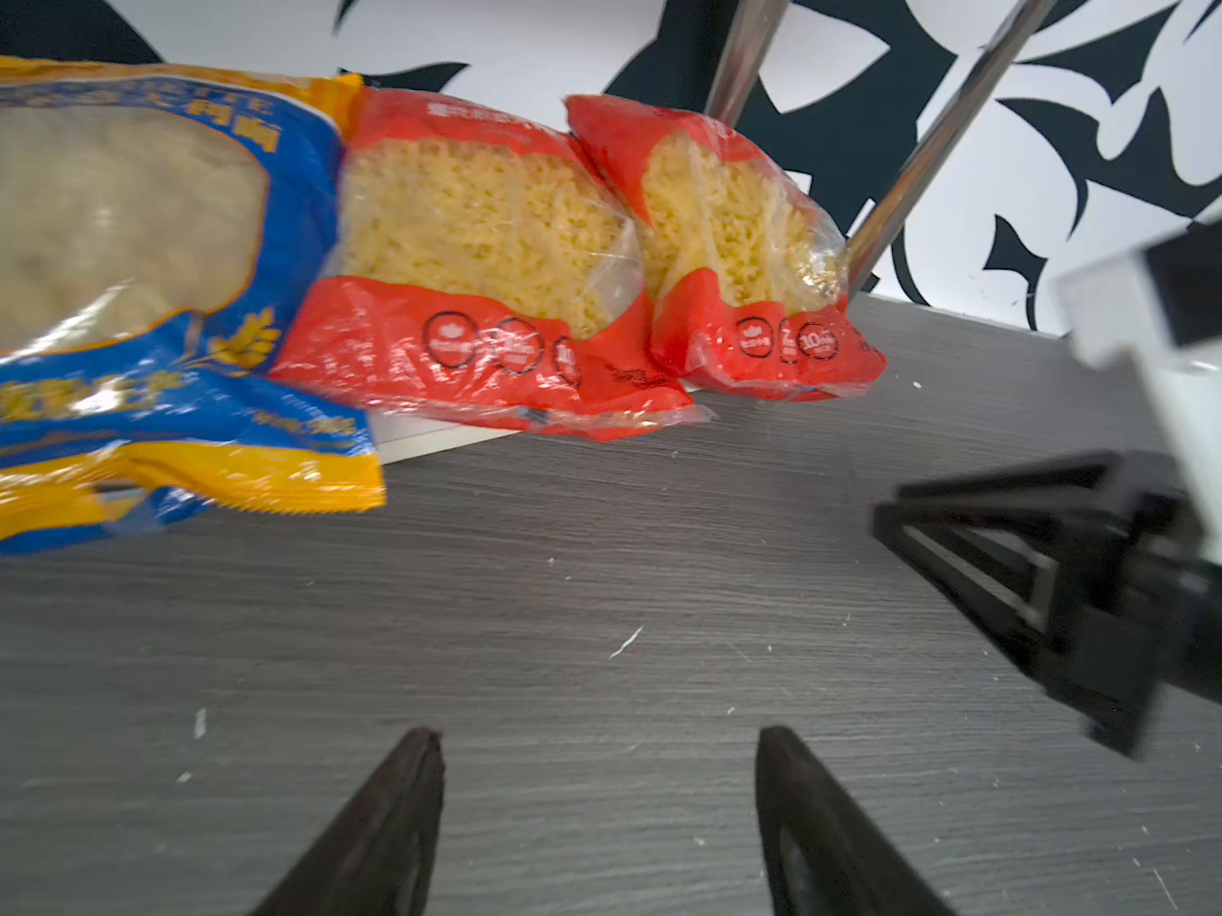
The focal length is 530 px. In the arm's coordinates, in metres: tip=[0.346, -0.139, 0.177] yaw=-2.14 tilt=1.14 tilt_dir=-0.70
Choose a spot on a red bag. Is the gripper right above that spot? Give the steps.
Red bag: at (476, 306)
Going straight down, the gripper lands at: (483, 837)
Offset right in the image ≈ -0.035 m
Offset up in the image ≈ 0.159 m
Image right, in the arm's axes = (cos(yaw), sin(yaw)) = (cos(-2.14), sin(-2.14)) = (-0.539, -0.842)
Image up, in the arm's axes = (-sin(yaw), cos(yaw)) = (0.842, -0.539)
Move = offset right × image right + offset up × image up = -0.035 × (-0.539, -0.842) + 0.159 × (0.842, -0.539) = (0.153, -0.056) m
Goal = tip + move = (0.346, -0.139) + (0.153, -0.056) = (0.499, -0.195) m
Length of the move = √(0.153² + (-0.056)²) = 0.163 m
Lined up (within 0.02 m)? 0.163 ≥ 0.02, so no
